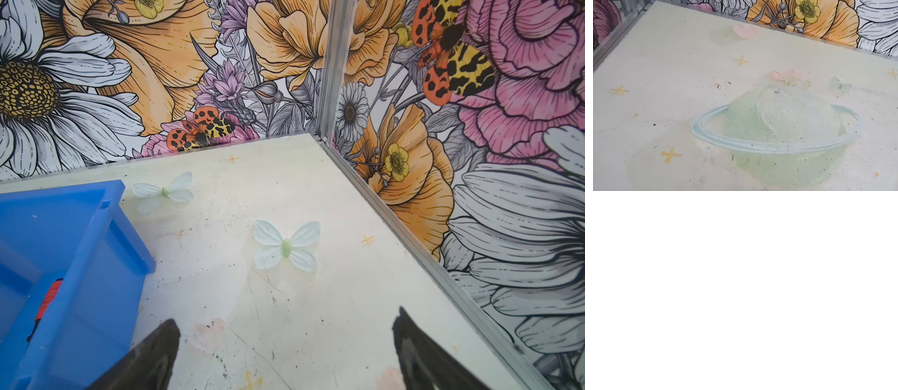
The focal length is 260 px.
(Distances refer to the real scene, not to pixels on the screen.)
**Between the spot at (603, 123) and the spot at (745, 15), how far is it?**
37 cm

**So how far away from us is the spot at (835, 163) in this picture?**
36 cm

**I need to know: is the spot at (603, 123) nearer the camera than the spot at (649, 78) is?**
yep

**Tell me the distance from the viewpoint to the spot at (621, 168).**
35 cm

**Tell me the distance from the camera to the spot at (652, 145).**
37 cm

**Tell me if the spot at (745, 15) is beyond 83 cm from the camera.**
nope

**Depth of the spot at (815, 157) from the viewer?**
36 cm

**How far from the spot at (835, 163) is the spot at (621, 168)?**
28 cm

